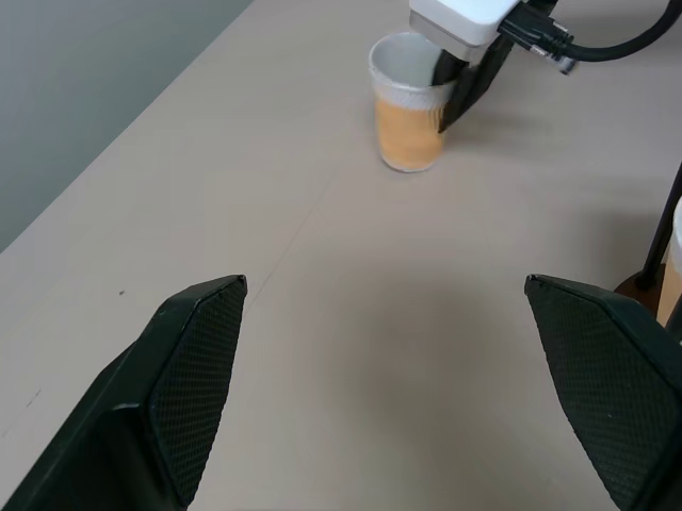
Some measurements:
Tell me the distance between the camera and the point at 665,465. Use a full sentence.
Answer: Measured from the camera, the point at 665,465 is 2.4 inches away.
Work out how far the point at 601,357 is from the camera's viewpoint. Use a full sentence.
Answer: The point at 601,357 lies at roughly 2.9 inches from the camera.
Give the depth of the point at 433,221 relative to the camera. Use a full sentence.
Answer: Seen from the camera, the point at 433,221 lies at a depth of 12.9 inches.
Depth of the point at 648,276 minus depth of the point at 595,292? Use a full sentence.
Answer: The depth gap between the point at 595,292 and the farther point at 648,276 is 5.7 inches.
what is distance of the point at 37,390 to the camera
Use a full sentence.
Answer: The z-distance from the camera to the point at 37,390 is 14.2 inches.
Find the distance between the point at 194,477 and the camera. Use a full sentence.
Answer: The camera depth at the point at 194,477 is 2.8 inches.
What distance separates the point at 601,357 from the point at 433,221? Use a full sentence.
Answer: The point at 601,357 and the point at 433,221 are 10.2 inches apart.
